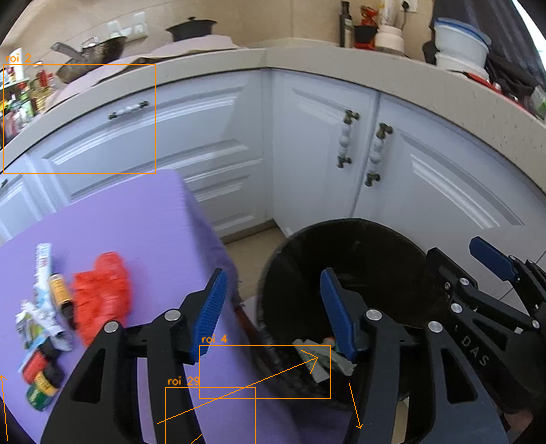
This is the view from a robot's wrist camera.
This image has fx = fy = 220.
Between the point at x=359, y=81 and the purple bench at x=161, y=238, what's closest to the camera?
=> The purple bench at x=161, y=238.
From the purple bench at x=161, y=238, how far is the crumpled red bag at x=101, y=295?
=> 3.9 in.
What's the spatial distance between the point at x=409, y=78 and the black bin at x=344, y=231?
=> 9.8 in.
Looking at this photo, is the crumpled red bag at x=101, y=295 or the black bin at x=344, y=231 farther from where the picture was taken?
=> The black bin.
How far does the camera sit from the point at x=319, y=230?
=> 12.4 in.
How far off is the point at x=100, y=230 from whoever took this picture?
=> 8.4 in.
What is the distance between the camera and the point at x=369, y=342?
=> 2.6 in.
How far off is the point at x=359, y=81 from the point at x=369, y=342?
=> 14.0 in.
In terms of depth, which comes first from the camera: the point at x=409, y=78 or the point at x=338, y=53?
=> The point at x=409, y=78.
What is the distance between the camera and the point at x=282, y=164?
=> 27.5 in.
